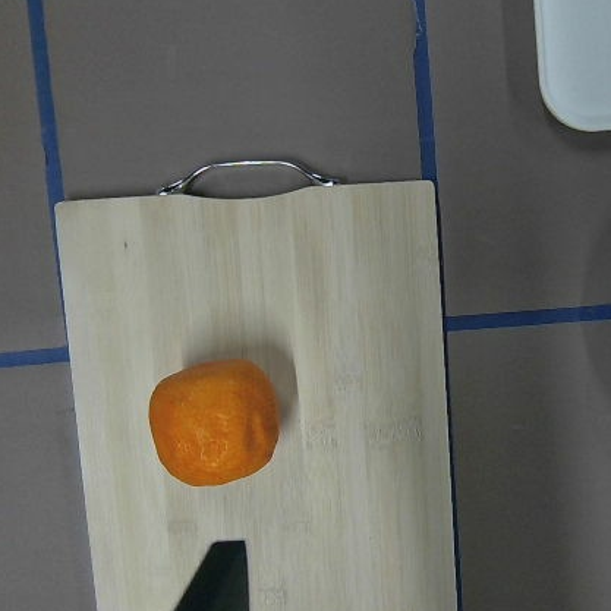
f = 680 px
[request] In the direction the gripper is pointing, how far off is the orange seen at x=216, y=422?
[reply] about 221 millimeters
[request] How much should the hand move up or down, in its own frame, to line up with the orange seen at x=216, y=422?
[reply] down: 29 millimeters
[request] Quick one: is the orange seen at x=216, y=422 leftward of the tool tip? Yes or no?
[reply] yes
